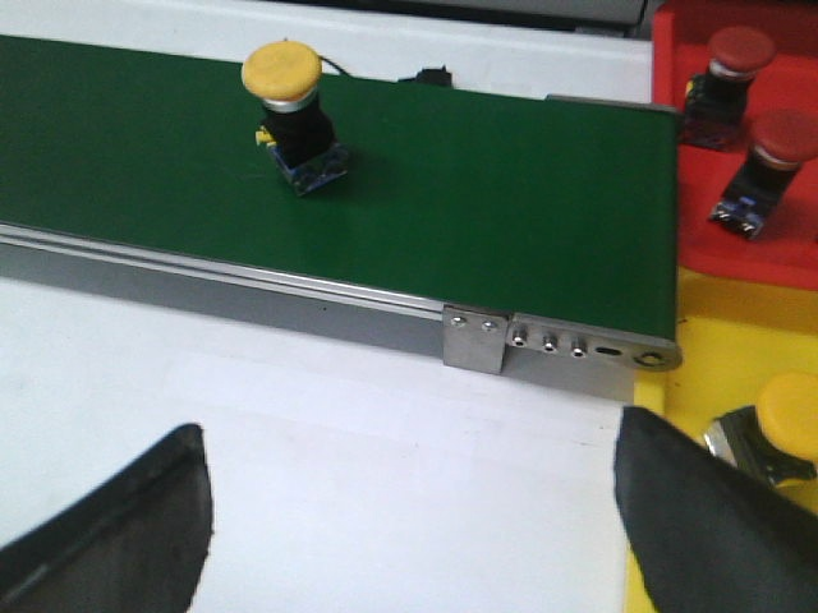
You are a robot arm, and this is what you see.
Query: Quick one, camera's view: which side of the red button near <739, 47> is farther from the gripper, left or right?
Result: Right
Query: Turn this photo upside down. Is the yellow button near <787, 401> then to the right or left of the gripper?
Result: Left
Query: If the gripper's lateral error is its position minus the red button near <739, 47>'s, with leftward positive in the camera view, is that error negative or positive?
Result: Positive
